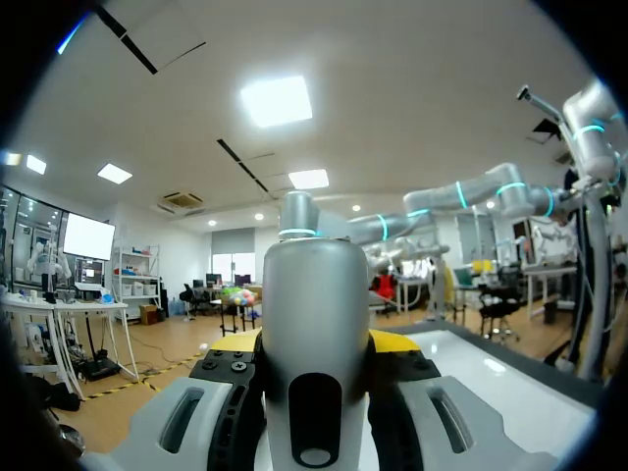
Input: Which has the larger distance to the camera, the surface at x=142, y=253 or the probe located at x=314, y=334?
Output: the surface at x=142, y=253
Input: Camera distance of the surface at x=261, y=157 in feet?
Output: 8.7 feet
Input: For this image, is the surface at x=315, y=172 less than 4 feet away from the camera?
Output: nope
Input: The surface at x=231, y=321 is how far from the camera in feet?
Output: 12.3 feet
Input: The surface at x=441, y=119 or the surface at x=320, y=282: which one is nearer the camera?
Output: the surface at x=320, y=282
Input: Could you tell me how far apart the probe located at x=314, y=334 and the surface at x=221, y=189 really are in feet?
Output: 12.9 feet
